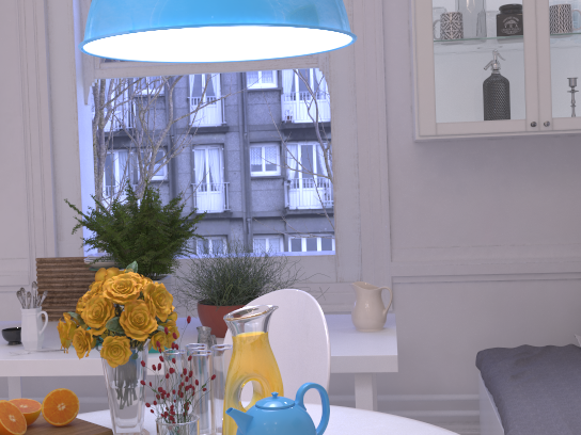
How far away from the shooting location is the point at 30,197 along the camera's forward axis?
380 centimetres

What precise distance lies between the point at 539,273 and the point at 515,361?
584 mm

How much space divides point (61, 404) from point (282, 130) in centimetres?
524

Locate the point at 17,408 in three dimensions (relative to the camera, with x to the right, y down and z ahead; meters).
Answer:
(-0.54, 0.38, 1.86)

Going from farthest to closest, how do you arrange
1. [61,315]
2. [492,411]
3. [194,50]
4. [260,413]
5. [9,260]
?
[9,260], [61,315], [492,411], [194,50], [260,413]

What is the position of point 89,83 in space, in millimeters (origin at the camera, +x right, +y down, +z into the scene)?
(-833, -555, 3889)

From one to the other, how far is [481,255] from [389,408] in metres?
0.70

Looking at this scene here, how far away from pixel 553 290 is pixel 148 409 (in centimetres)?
200

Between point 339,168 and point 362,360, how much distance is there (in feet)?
3.89

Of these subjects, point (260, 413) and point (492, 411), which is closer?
point (260, 413)

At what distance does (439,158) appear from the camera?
11.9 ft

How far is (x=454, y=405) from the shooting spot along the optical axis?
3.68 meters

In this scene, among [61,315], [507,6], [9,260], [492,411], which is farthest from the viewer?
[9,260]

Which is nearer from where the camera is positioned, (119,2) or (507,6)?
(119,2)

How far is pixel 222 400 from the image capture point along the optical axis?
1.82 metres

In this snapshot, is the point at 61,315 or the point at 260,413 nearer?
the point at 260,413

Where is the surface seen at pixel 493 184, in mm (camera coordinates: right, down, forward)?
(773, -124, 3615)

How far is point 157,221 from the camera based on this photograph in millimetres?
3160

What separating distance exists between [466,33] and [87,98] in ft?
5.24

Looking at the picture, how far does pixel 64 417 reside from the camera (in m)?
1.90

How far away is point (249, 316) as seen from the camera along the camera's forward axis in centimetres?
174

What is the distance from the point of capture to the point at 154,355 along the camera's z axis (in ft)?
9.12

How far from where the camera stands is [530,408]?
258cm
